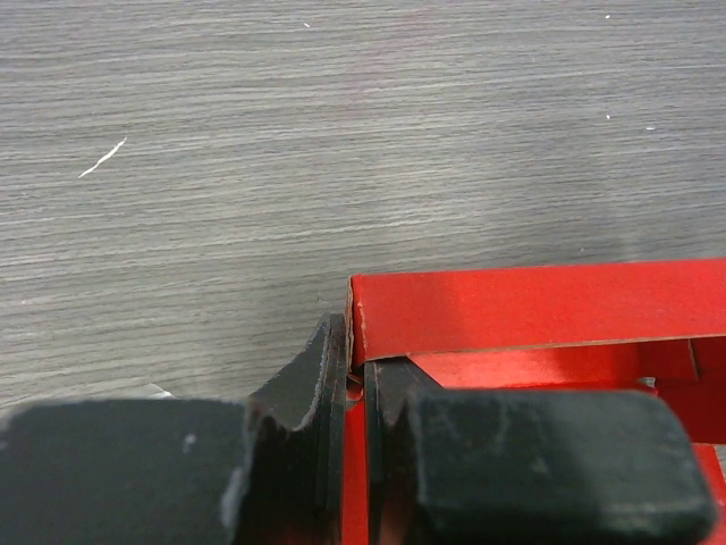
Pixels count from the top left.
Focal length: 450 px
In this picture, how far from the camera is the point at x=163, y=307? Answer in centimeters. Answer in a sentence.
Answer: The point at x=163, y=307 lies at roughly 18.2 cm from the camera.
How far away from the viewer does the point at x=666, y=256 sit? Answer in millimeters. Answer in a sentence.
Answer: The distance from the camera to the point at x=666, y=256 is 202 mm.
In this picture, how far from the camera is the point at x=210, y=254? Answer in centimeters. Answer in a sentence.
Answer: From where the picture was taken, the point at x=210, y=254 is about 18.7 cm away.
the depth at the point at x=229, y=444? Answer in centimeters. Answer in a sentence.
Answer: The point at x=229, y=444 appears at a camera distance of 3.2 cm.
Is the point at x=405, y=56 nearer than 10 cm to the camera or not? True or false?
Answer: false
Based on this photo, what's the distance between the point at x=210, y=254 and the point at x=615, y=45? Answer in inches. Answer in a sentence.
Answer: A string stretched from the point at x=210, y=254 to the point at x=615, y=45 would measure 8.8 in.
